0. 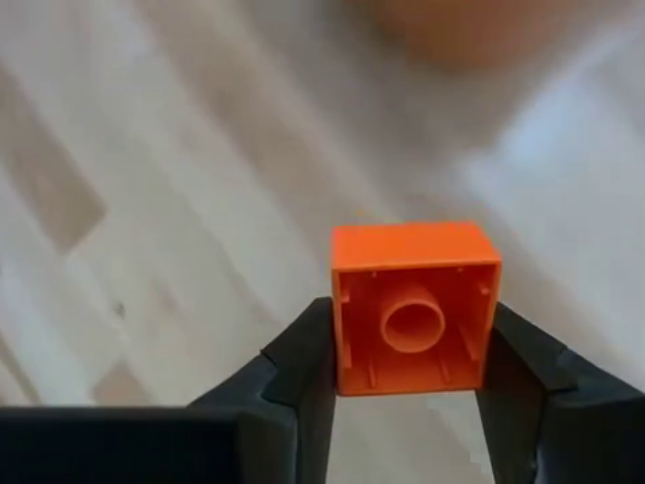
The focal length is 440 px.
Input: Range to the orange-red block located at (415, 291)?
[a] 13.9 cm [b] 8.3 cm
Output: b
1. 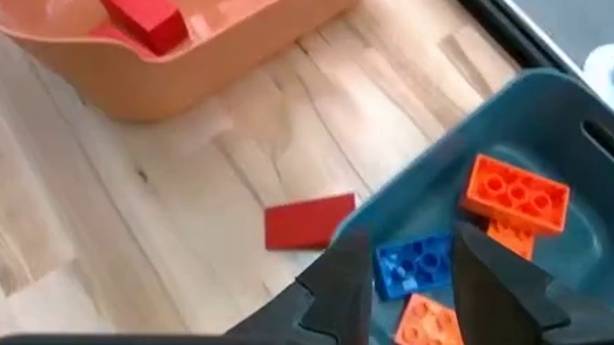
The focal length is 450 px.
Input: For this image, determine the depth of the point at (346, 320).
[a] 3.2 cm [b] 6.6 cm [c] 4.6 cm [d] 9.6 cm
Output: b
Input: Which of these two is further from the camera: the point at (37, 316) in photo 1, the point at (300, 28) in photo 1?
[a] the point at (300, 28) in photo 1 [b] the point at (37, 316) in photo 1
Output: a
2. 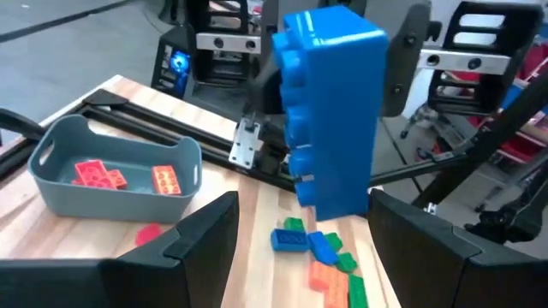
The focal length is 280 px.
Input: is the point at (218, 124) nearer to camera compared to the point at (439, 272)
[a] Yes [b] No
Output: b
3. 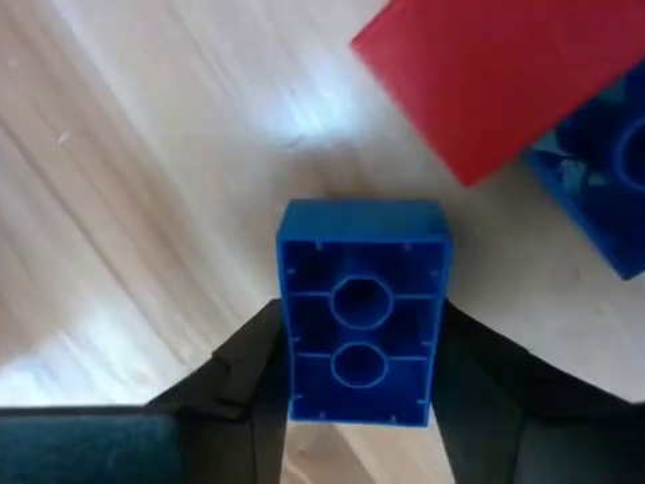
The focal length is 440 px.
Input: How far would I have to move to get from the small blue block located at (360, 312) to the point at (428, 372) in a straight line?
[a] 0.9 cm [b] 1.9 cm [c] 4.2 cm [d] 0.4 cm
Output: b
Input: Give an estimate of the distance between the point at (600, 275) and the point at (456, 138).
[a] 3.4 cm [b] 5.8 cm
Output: b
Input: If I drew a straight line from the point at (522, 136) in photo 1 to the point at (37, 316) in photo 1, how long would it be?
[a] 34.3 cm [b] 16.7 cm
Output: a
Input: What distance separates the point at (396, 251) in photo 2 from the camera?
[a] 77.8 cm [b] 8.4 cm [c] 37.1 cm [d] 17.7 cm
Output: b
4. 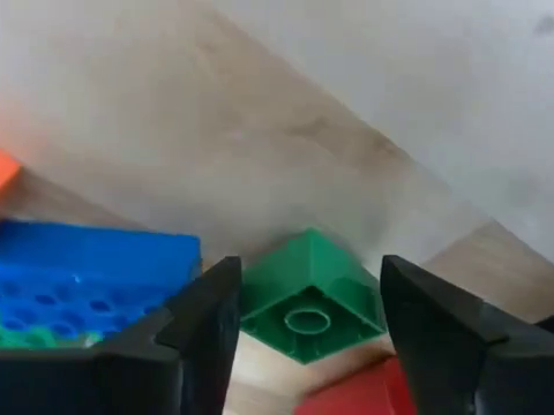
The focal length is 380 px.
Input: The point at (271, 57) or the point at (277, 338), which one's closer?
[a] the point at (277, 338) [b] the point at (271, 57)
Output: b
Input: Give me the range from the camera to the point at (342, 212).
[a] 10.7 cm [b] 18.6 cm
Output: a
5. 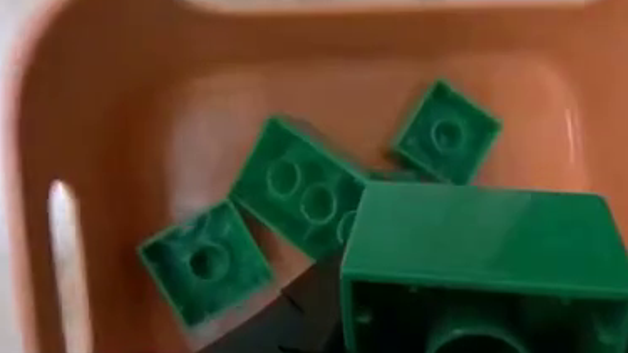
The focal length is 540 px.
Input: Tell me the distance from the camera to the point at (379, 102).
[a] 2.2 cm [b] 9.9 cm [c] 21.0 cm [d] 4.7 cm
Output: c
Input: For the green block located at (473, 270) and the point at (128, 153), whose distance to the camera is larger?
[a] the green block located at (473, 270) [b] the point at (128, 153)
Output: b
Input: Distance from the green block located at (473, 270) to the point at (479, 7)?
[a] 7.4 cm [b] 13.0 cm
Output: b
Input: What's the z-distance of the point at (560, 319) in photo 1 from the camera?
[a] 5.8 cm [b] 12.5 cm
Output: a
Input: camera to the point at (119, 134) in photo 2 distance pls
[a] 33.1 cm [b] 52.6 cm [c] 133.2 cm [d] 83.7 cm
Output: b
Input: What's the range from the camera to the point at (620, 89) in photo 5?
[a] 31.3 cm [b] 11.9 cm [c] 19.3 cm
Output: c
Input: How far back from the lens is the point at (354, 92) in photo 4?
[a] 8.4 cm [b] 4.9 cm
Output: a
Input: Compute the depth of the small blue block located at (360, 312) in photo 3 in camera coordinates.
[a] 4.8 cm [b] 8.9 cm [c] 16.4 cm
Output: b
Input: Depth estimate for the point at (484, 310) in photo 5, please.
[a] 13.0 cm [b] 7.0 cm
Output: b
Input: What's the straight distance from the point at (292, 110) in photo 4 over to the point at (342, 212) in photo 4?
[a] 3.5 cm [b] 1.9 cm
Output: a
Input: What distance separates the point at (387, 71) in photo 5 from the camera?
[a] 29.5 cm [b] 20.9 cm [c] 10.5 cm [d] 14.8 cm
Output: b
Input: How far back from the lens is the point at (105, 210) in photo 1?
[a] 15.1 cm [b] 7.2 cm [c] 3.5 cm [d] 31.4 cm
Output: d
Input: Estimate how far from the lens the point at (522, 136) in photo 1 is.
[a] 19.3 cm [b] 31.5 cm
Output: b
